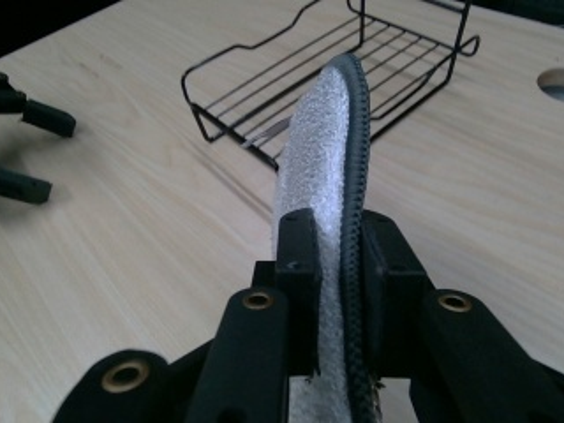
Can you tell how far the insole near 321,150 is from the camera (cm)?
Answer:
I'd say 11.6 centimeters.
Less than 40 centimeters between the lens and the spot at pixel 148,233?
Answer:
Yes.
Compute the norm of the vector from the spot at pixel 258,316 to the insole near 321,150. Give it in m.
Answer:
About 0.065 meters, straight-line.
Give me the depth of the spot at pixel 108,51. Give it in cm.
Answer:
It's roughly 46.2 centimeters from the lens.
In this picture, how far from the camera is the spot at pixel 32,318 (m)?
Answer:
Approximately 0.257 meters.
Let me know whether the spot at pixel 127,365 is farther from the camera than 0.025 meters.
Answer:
Yes.
